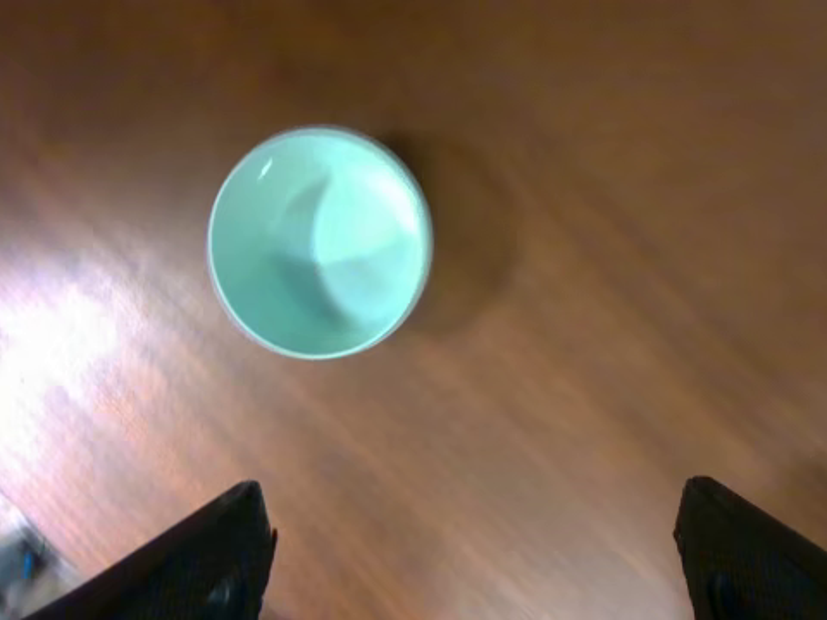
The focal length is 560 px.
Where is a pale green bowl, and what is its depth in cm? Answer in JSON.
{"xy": [319, 233], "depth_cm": 33.9}
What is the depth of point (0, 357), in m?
0.37
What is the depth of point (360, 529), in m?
0.35
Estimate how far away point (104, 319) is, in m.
0.36
